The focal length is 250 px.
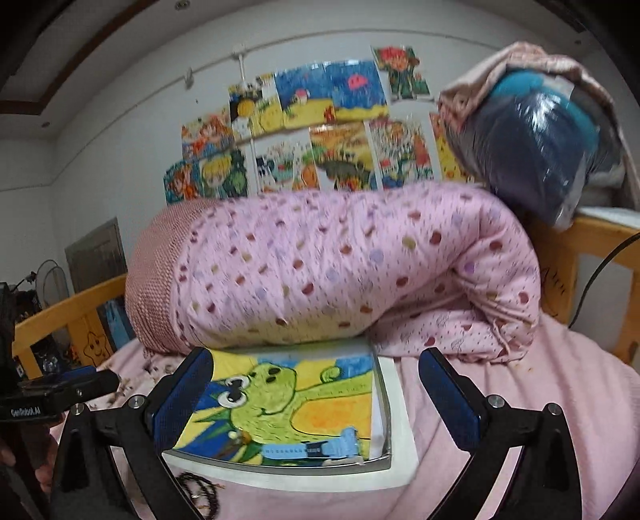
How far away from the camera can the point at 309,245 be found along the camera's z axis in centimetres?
39.2

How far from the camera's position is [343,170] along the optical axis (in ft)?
3.32

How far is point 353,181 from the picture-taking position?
102.2cm

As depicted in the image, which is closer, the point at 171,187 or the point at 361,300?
the point at 361,300

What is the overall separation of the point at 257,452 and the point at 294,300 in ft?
0.74

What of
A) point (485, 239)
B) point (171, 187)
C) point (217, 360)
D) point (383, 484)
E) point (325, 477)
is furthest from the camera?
point (171, 187)

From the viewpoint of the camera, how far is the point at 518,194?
0.30 meters

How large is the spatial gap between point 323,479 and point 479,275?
33.9cm

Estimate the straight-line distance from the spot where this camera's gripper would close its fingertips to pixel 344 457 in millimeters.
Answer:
156

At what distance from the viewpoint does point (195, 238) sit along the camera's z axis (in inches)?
20.03

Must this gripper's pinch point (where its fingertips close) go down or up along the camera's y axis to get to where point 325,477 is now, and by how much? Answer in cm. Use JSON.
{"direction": "down", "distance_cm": 18.5}

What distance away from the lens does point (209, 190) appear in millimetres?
1074

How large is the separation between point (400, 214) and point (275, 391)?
0.34 metres

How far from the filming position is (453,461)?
0.17 metres

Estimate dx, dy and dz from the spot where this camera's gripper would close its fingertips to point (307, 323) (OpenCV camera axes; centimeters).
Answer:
(-1.4, 3.2, 24.5)

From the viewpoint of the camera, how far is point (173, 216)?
0.60 metres

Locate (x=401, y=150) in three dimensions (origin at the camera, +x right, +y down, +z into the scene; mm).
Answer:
(393, -583, 961)

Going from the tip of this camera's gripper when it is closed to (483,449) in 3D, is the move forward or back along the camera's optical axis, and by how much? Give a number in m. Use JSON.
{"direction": "back", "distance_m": 0.086}

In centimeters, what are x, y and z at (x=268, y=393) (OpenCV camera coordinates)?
(-7.8, 18.8, 36.9)

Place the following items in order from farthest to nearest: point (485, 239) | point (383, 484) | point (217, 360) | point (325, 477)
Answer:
point (217, 360)
point (485, 239)
point (325, 477)
point (383, 484)

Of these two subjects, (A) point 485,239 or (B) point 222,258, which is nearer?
(A) point 485,239

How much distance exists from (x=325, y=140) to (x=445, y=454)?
1133 mm

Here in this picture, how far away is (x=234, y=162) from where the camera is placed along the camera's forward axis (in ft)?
3.37

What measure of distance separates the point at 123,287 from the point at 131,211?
0.86 metres

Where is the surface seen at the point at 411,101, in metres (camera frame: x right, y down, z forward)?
(0.459, -0.845, 0.881)

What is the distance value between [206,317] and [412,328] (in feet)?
1.20

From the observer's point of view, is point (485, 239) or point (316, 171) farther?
point (316, 171)
